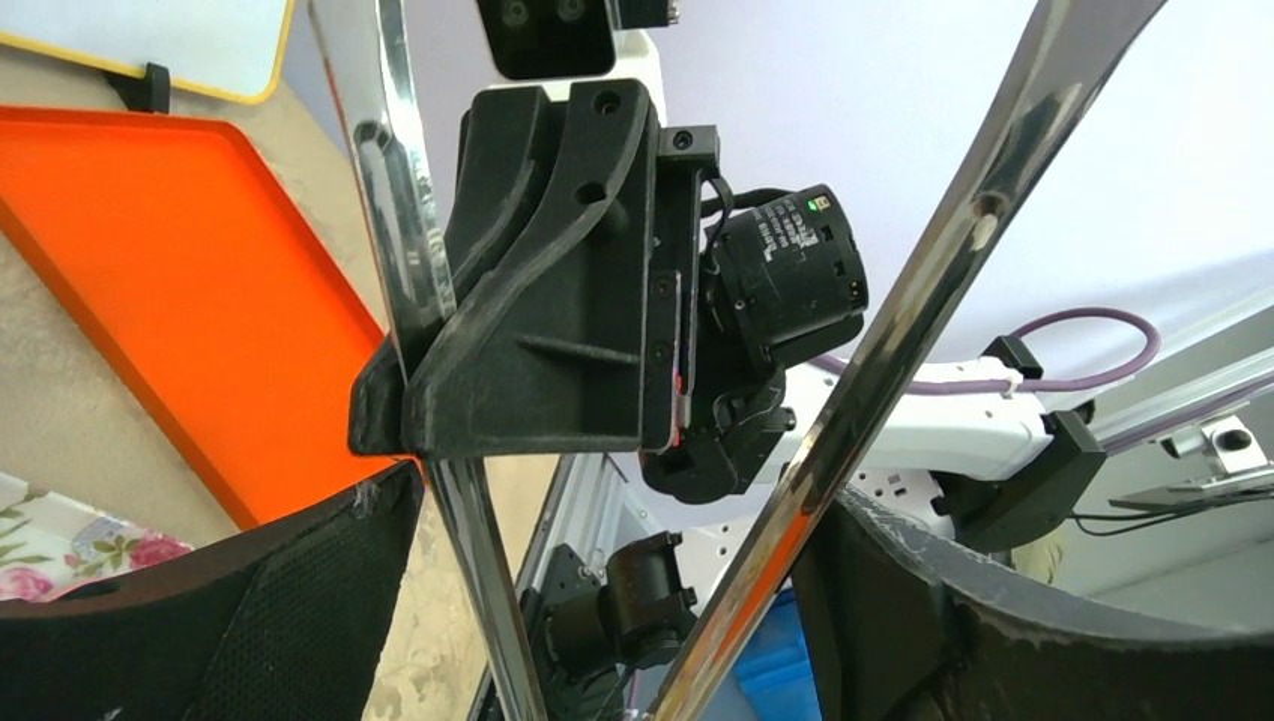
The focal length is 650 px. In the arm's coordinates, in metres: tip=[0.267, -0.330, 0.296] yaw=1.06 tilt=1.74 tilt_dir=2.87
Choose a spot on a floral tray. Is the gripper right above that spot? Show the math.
Floral tray: at (68, 547)
Where the gripper would land: below the picture
Gap right in the picture ~ -0.051 m
Gap up in the picture ~ 0.095 m
Picture right, in the arm's axes = (cos(yaw), sin(yaw)) = (cos(1.06), sin(1.06)) = (0.489, 0.872)
Picture up, in the arm's axes = (-sin(yaw), cos(yaw)) = (-0.872, 0.489)
Move = gap right * picture right + gap up * picture up = -0.051 * (0.489, 0.872) + 0.095 * (-0.872, 0.489) = (-0.108, 0.002) m
Goal = tip + move = (0.267, -0.330) + (-0.108, 0.002) = (0.159, -0.328) m
Distance to move = sqrt((-0.108)**2 + 0.002**2) = 0.108 m
Lined up (within 0.02 m)? 0.108 >= 0.02, so no
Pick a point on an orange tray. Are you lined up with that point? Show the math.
Orange tray: at (161, 233)
Where the gripper would land: below the picture
Gap right in the picture ~ -0.148 m
Gap up in the picture ~ 0.286 m
Picture right, in the arm's axes = (cos(yaw), sin(yaw)) = (cos(1.06), sin(1.06)) = (0.489, 0.872)
Picture up, in the arm's axes = (-sin(yaw), cos(yaw)) = (-0.872, 0.489)
Move = gap right * picture right + gap up * picture up = -0.148 * (0.489, 0.872) + 0.286 * (-0.872, 0.489) = (-0.322, 0.011) m
Goal = tip + move = (0.267, -0.330) + (-0.322, 0.011) = (-0.055, -0.319) m
Distance to move = sqrt((-0.322)**2 + 0.011**2) = 0.322 m
Lined up (within 0.02 m)? 0.322 >= 0.02, so no
